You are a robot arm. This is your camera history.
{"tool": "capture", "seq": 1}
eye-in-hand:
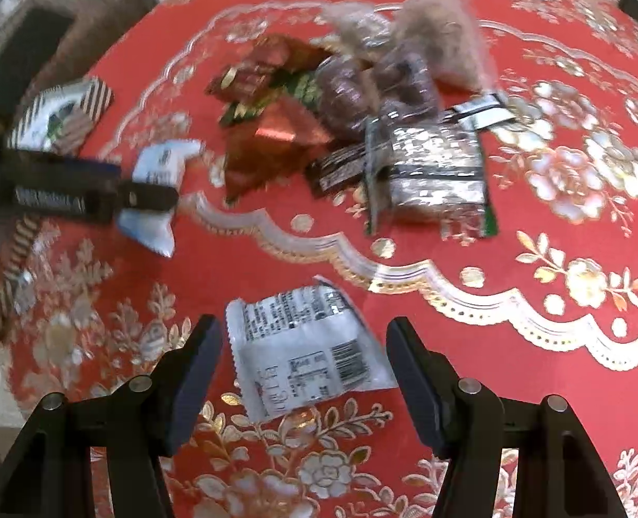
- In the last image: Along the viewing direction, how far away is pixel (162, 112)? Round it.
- About 25 cm.
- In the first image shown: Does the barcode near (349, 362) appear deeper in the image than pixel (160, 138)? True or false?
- false
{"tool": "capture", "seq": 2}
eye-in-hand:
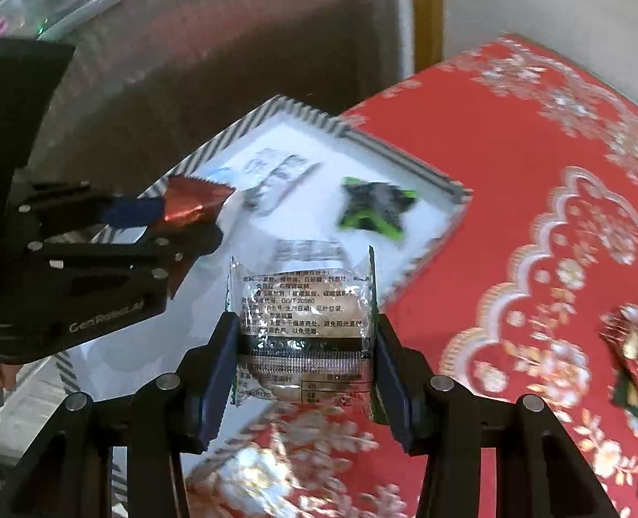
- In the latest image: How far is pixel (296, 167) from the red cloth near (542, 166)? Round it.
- Roughly 25 cm.
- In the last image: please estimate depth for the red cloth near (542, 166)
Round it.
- The camera is 26 cm from the red cloth near (542, 166).
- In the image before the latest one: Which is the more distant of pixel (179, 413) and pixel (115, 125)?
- The farther one is pixel (115, 125).
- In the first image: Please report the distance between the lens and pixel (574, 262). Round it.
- It's roughly 14 cm from the lens.
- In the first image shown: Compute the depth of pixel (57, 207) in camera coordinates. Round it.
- It's about 10 cm away.
